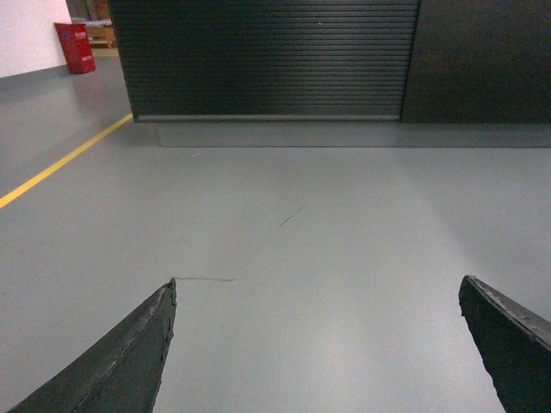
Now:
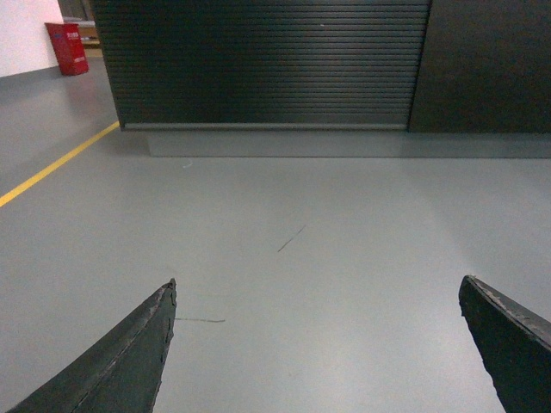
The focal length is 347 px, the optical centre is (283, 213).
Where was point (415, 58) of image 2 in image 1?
[406, 53]
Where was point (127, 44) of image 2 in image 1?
[141, 41]
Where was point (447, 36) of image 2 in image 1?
[435, 33]
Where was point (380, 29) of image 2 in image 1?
[374, 27]
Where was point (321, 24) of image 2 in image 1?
[319, 22]
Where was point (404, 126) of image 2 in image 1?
[396, 116]
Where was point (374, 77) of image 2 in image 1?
[369, 71]
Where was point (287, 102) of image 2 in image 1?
[289, 95]
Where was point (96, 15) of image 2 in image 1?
[114, 15]
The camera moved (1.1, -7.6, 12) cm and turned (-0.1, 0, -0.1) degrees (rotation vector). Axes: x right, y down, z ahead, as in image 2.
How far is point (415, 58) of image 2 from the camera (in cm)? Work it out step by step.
Same point in image 1: (406, 53)
Lens distortion: small
Corrected for the turn = (406, 53) rotated by (0.1, 0, 0.1) degrees = (406, 52)
Shift in x = 406 − 415 = -9 px, too small to triangulate
Depth by eye ≈ 142.8 cm
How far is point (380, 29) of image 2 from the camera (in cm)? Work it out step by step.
Same point in image 1: (374, 27)
Lens distortion: small
Corrected for the turn = (374, 27) rotated by (0.1, 0, 0.1) degrees = (374, 26)
Shift in x = 374 − 380 = -6 px, too small to triangulate
Depth by eye ≈ 138.1 cm
